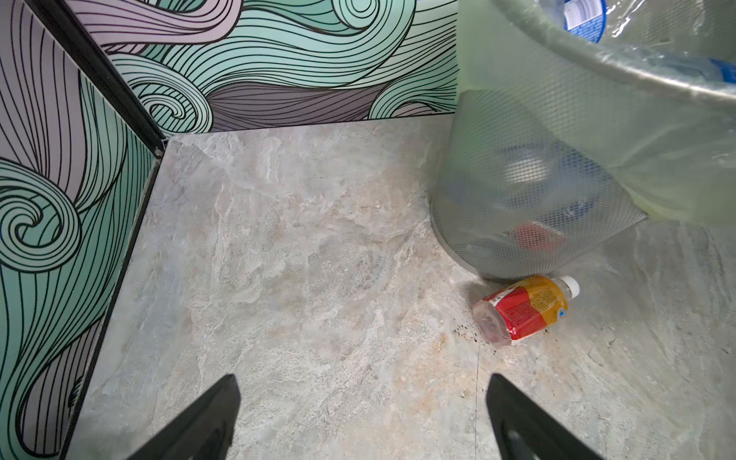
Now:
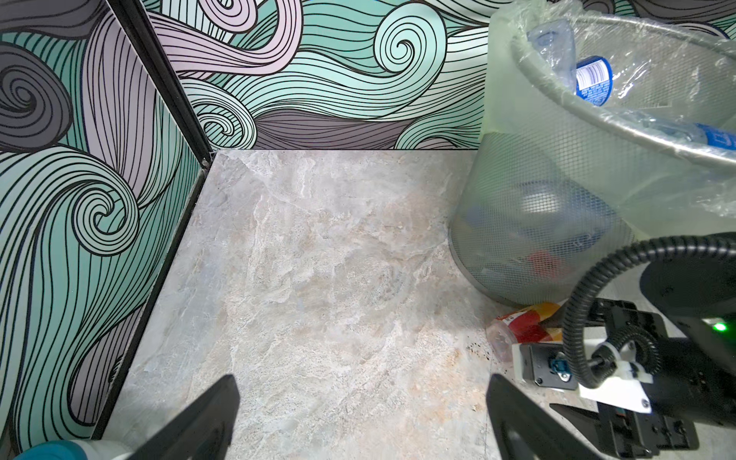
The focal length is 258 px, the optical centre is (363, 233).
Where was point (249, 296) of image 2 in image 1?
[215, 299]
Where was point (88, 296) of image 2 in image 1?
[25, 319]
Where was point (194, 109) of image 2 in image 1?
[134, 91]
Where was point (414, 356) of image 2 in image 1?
[398, 346]
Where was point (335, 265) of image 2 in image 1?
[309, 256]
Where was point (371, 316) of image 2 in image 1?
[350, 307]
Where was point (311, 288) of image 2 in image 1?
[283, 283]
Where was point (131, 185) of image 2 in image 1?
[62, 187]
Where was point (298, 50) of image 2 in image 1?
[243, 8]
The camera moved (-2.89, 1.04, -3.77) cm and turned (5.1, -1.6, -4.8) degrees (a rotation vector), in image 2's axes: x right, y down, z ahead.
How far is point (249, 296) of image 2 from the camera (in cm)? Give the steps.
Same point in image 1: (215, 299)
Lens distortion: small
With the camera's turn undone = (215, 299) rotated by (-5.1, 1.6, 4.8) degrees = (215, 310)
Shift in x = 215 - 249 = -34 px
Pixels from centre = 215 - 363 = -148 px
Depth = (focal length * move right - pixels from centre * move ahead) / shift = (258 * (-2.89) - (-148) * (-3.77)) / (-34) = (-745.62 - 557.96) / (-34) = -1303.58 / (-34) = 38.3 cm
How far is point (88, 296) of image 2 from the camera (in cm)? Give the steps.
Same point in image 1: (25, 319)
Lens distortion: small
With the camera's turn undone = (25, 319) rotated by (-5.1, 1.6, 4.8) degrees = (28, 313)
Shift in x = 28 - 88 = -60 px
Pixels from centre = 28 - 363 = -335 px
Depth = (focal length * move right - pixels from centre * move ahead) / shift = (258 * (-2.89) - (-335) * (-3.77)) / (-60) = (-745.62 - 1262.95) / (-60) = -2008.57 / (-60) = 33.5 cm
